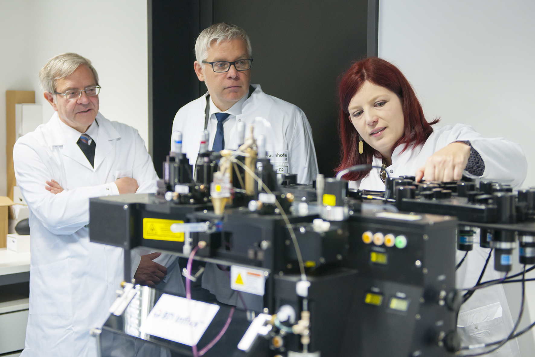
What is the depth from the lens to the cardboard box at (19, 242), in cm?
273.8
